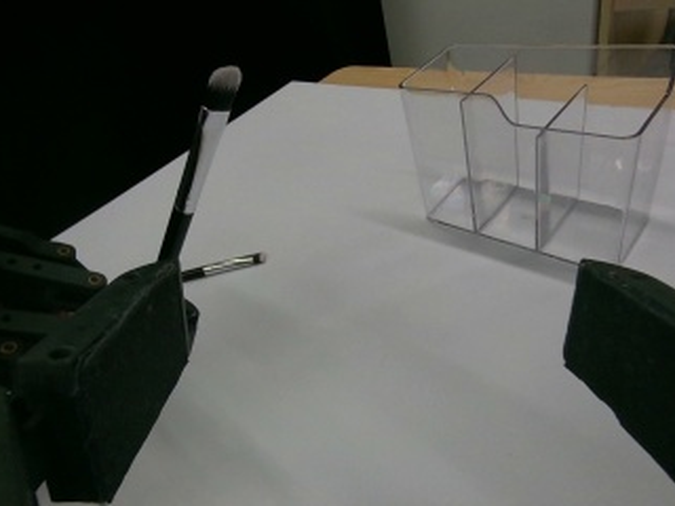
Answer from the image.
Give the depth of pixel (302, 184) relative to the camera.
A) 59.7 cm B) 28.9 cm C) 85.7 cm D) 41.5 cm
D

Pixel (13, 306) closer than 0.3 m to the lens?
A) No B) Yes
B

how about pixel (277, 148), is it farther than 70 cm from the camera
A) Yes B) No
B

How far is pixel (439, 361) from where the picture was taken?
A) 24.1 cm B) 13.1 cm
A

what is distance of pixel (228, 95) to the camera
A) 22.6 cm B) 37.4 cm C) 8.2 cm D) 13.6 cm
D

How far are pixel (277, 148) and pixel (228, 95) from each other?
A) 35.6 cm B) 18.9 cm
A

